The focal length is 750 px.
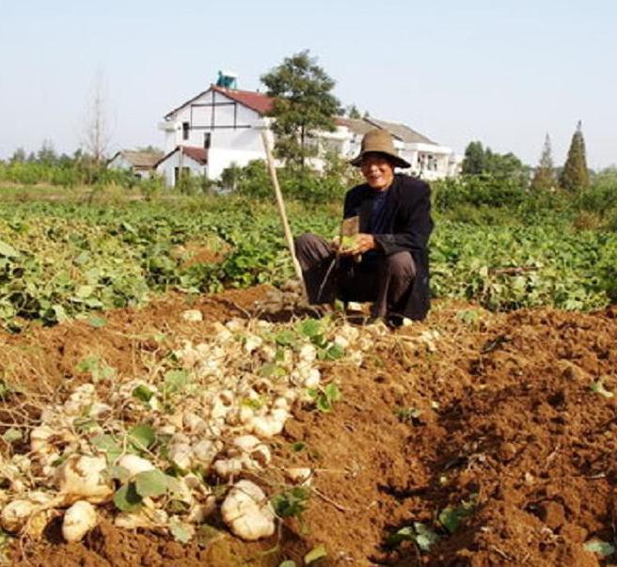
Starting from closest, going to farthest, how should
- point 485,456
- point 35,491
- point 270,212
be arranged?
point 35,491
point 485,456
point 270,212

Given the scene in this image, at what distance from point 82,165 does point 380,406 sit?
31.1 m

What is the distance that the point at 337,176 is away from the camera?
82.5 feet

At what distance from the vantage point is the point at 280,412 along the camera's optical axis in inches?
128

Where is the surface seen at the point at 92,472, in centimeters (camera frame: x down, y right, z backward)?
(62, -70, -243)

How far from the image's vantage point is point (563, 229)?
16641mm

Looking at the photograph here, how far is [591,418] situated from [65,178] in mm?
33584

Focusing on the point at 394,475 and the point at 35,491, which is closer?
the point at 35,491

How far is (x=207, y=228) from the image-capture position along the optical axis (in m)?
10.6

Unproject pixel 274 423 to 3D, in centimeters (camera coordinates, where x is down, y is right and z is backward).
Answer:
(59, -15, -317)

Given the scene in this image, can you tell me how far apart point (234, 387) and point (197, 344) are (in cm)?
76

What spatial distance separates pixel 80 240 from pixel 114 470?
5622mm

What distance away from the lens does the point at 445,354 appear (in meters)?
4.35

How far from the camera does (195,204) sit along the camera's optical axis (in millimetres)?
21750

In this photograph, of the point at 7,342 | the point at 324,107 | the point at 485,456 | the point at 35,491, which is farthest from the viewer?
the point at 324,107

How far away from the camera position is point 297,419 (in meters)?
3.39

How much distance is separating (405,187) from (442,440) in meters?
2.03

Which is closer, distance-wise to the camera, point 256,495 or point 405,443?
point 256,495

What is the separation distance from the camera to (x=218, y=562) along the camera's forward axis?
2416 millimetres

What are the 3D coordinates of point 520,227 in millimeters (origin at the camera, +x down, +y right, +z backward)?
(-1299, 4883, -17203)

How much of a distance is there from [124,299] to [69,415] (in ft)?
10.0

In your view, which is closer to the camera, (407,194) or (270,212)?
(407,194)

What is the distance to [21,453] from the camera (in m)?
2.91
